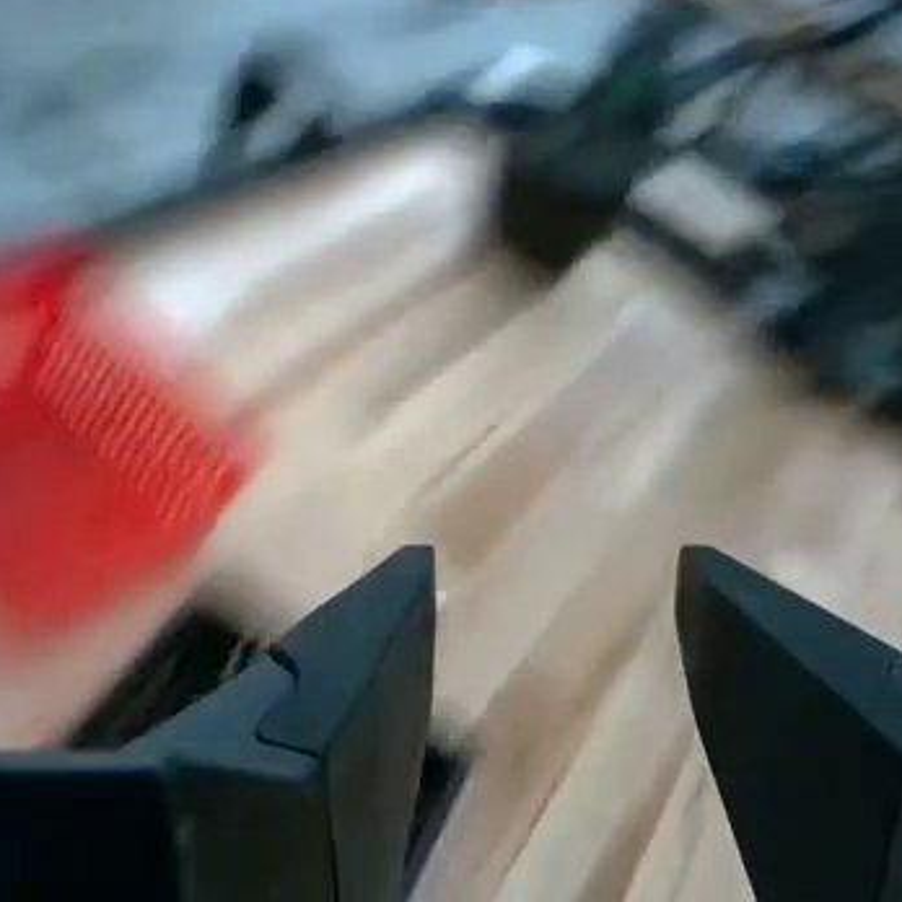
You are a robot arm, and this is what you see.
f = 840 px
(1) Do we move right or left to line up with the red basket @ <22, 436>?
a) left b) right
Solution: a) left
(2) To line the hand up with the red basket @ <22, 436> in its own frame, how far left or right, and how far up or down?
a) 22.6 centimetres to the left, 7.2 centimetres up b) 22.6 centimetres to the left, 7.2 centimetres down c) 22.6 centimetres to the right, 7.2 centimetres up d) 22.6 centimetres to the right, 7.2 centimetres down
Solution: b) 22.6 centimetres to the left, 7.2 centimetres down
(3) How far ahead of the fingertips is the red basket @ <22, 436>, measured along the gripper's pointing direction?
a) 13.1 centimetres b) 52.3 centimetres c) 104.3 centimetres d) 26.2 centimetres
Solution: d) 26.2 centimetres
